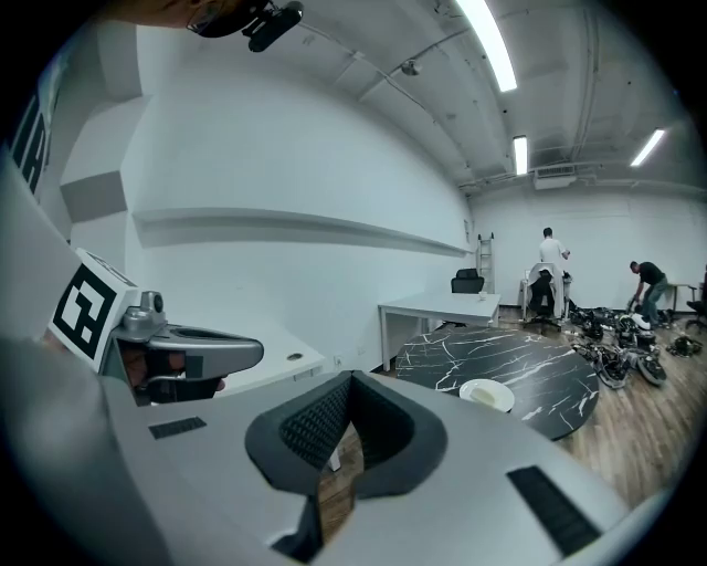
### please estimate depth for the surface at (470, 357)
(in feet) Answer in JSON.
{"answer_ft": 1.8}

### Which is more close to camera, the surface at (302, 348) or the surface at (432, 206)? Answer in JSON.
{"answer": "surface at (302, 348)"}

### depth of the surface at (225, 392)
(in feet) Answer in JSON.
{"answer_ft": 1.2}

